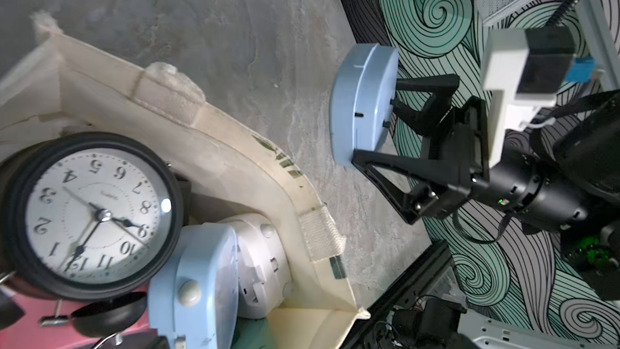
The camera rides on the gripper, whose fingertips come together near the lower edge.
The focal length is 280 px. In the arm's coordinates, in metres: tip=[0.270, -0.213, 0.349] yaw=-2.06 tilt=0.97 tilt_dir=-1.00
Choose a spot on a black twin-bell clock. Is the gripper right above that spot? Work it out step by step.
Black twin-bell clock: pixel (85, 211)
Where the gripper would land: (212, 317)
Offset right in the picture ≈ -0.073 m
Offset up in the picture ≈ 0.050 m
Picture right, in the arm's axes = (cos(yaw), sin(yaw)) = (cos(-2.06), sin(-2.06)) = (-0.470, -0.883)
Picture up, in the arm's axes = (-sin(yaw), cos(yaw)) = (0.883, -0.470)
Move = offset right × picture right + offset up × picture up = -0.073 × (-0.470, -0.883) + 0.050 × (0.883, -0.470) = (0.078, 0.041) m
New position = tip + move = (0.270, -0.213) + (0.078, 0.041) = (0.348, -0.172) m
Distance to move = √(0.078² + 0.041²) = 0.088 m
Lined up (within 0.02 m)? 0.088 ≥ 0.02, so no
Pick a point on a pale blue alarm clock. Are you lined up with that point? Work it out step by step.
Pale blue alarm clock: pixel (362, 107)
Where the gripper would land: (212, 317)
Offset right in the picture ≈ 0.085 m
Offset up in the picture ≈ 0.141 m
Picture right, in the arm's axes = (cos(yaw), sin(yaw)) = (cos(-2.06), sin(-2.06)) = (-0.470, -0.883)
Picture up, in the arm's axes = (-sin(yaw), cos(yaw)) = (0.883, -0.470)
Move = offset right × picture right + offset up × picture up = 0.085 × (-0.470, -0.883) + 0.141 × (0.883, -0.470) = (0.085, -0.141) m
New position = tip + move = (0.270, -0.213) + (0.085, -0.141) = (0.355, -0.354) m
Distance to move = √(0.085² + (-0.141)²) = 0.165 m
Lined up (within 0.02 m)? 0.165 ≥ 0.02, so no
